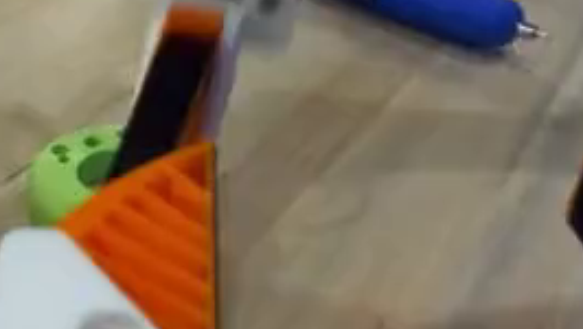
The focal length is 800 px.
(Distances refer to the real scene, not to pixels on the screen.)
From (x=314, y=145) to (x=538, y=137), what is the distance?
0.476 feet

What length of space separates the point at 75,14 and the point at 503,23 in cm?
30.9

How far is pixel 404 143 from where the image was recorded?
1.638 feet

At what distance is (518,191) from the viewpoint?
0.47 meters

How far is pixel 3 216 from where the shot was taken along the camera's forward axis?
15.84 inches

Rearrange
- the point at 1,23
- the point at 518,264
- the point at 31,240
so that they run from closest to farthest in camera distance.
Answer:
the point at 31,240 → the point at 518,264 → the point at 1,23

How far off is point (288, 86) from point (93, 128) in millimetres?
149

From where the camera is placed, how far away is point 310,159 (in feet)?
1.56

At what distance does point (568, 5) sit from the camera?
68.9cm

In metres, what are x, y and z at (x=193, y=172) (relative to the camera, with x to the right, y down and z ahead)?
(-0.022, 0.002, 0.179)

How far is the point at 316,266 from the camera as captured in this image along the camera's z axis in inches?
15.93

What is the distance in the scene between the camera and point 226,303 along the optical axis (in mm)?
377

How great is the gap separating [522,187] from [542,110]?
9.1 centimetres

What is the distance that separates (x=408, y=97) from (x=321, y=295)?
7.72 inches

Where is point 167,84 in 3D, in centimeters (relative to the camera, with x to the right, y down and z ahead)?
(-3.3, -2.1, 20.7)

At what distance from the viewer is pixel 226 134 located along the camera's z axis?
48.2cm

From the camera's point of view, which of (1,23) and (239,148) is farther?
(1,23)

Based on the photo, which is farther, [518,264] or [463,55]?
[463,55]

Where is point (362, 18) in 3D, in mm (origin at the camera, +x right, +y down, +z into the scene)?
(54, -113, 625)

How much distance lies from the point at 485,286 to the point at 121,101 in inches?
9.53

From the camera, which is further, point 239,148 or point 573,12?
point 573,12

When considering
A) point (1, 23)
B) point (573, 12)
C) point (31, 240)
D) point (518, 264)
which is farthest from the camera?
point (573, 12)

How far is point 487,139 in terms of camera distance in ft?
1.69
